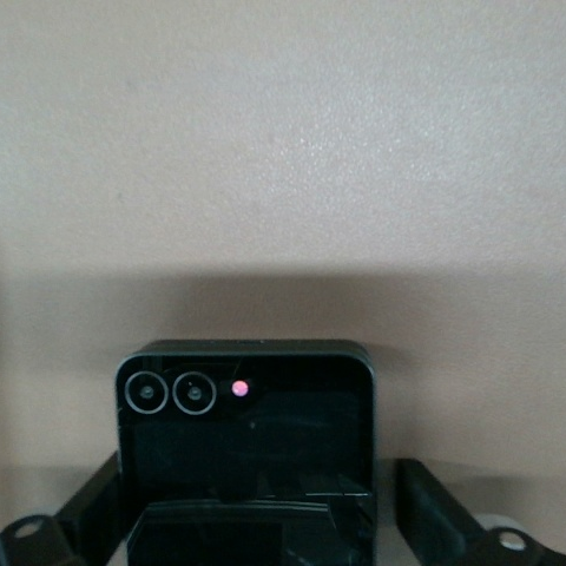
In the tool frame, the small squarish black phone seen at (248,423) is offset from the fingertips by 0.4 cm to the left, 3.0 cm up and 4.0 cm back.
